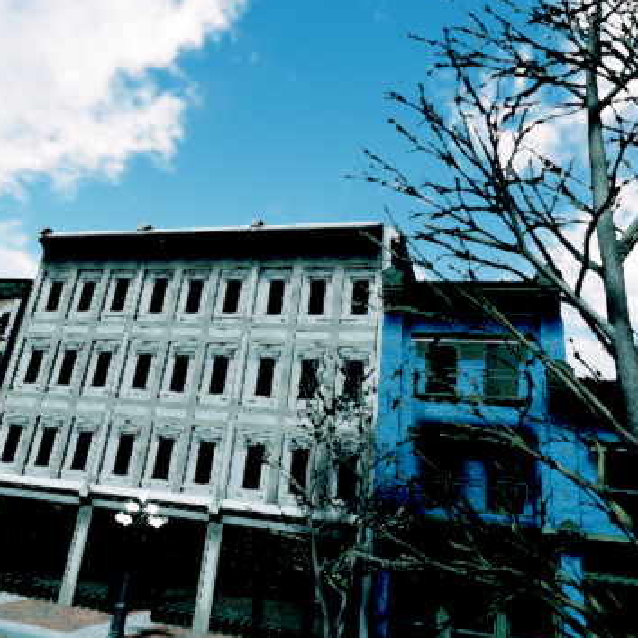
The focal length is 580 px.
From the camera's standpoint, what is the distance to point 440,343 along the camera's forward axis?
62.3 ft

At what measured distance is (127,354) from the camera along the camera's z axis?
73.8 feet

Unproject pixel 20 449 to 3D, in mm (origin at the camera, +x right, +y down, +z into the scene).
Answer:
(-11402, 4889, 22527)

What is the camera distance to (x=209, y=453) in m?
20.5

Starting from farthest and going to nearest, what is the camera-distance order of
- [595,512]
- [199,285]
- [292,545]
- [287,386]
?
[199,285] → [287,386] → [292,545] → [595,512]

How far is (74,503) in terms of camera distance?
68.8 feet

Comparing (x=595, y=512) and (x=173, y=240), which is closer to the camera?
(x=595, y=512)

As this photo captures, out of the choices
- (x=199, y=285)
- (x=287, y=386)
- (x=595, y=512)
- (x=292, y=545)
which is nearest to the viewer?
(x=595, y=512)

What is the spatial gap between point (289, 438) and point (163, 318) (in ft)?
23.3

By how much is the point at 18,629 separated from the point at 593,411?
17.4 meters

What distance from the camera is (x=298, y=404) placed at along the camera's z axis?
2017 cm

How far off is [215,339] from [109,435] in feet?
17.1

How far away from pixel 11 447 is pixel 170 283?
8.61 m

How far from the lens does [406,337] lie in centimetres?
1940

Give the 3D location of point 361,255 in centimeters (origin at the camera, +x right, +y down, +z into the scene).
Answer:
(154, -241, 2109)

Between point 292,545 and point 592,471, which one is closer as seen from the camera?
point 592,471

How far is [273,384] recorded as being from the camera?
20.6m

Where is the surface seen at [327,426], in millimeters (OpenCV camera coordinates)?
(245, 3437, 19485)

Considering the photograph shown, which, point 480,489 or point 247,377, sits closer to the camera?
point 480,489

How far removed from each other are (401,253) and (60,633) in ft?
52.6

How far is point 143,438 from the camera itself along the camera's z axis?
21083mm

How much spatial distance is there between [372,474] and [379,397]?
2402 mm

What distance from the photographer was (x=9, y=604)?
1938cm
